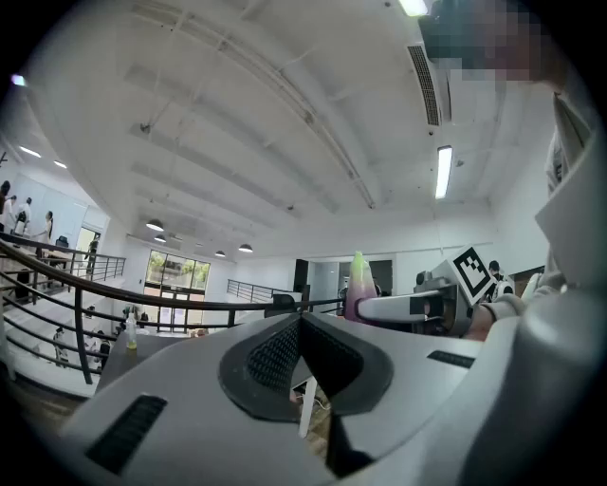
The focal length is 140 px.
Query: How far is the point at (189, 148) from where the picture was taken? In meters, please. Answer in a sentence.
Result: The depth is 2.20 m.
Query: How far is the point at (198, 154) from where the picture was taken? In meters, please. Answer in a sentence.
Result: The depth is 2.38 m.
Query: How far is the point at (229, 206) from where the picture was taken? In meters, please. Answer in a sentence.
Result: The depth is 4.23 m.
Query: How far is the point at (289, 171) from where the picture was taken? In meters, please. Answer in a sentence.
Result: The depth is 2.60 m.
